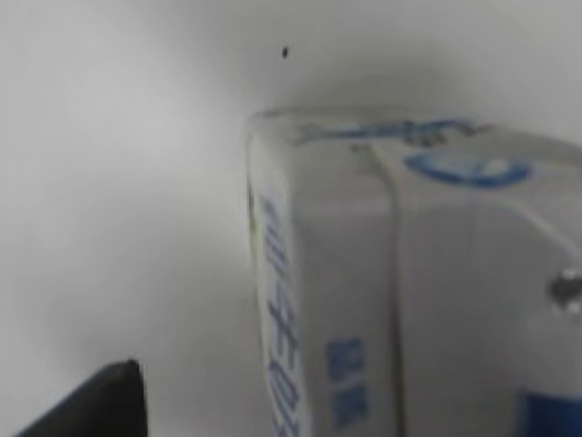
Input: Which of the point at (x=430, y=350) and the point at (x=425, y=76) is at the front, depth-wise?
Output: point at (x=430, y=350)
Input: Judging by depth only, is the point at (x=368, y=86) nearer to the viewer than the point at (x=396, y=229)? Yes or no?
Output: no
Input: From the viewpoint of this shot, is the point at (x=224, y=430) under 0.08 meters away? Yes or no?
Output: no
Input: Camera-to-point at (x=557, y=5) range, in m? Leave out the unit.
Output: 0.177
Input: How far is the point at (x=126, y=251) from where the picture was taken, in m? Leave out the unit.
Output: 0.180
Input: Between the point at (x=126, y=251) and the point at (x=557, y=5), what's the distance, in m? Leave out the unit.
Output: 0.119
